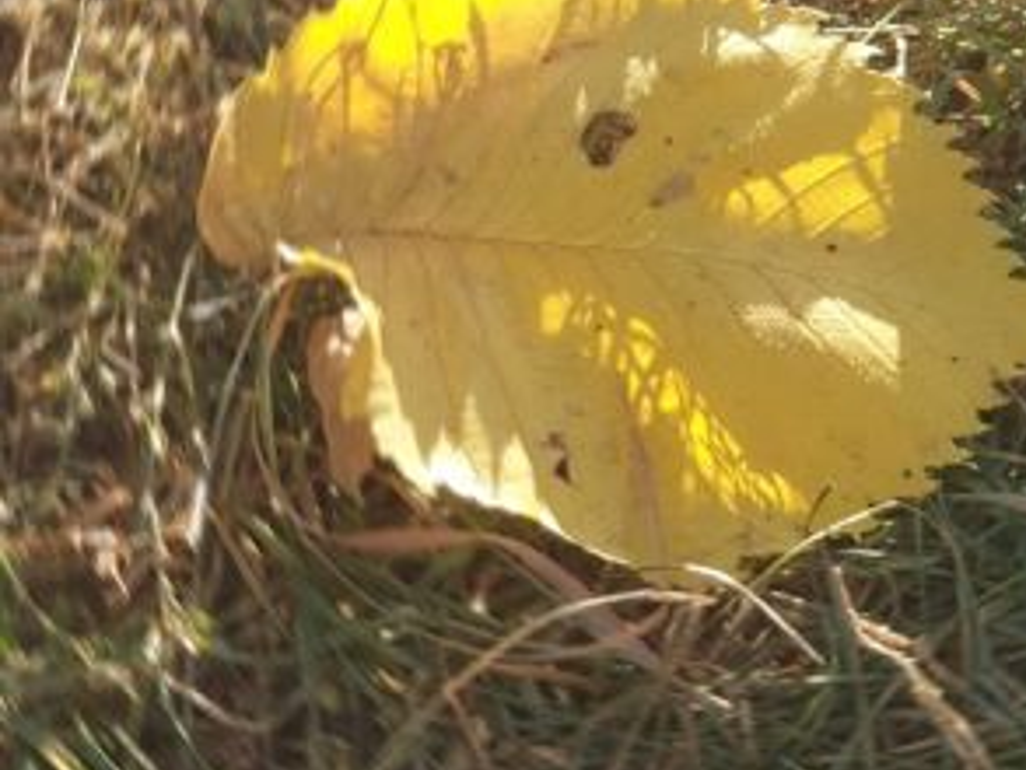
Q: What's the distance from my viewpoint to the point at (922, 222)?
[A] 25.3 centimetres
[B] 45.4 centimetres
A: [B]
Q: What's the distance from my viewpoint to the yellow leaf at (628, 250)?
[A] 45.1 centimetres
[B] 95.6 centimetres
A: [A]
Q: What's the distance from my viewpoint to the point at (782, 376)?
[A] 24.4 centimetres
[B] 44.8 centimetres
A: [B]
